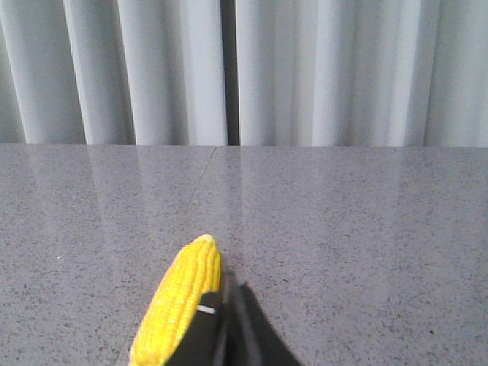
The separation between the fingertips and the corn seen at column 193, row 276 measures 0.273 m.
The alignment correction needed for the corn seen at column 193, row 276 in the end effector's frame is 0.026 m left and 0.126 m down.
